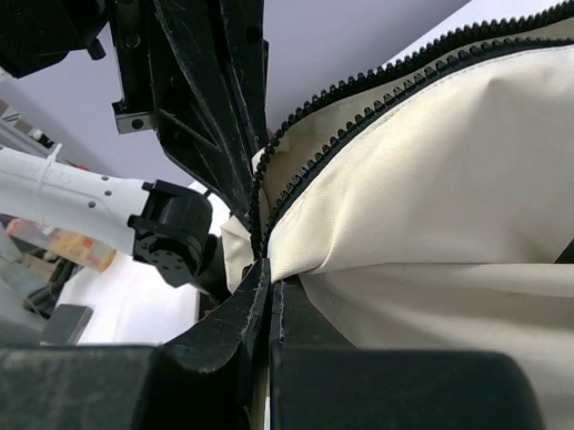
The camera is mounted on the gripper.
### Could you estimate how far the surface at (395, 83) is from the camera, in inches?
I'd say 5.3 in.

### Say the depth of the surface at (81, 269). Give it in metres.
Around 0.955 m.

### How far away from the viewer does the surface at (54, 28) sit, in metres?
Depth: 0.260 m.

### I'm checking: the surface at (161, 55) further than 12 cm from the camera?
Yes

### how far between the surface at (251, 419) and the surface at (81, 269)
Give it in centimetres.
Looks like 99.9 cm.

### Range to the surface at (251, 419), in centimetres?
6.5 cm, roughly.

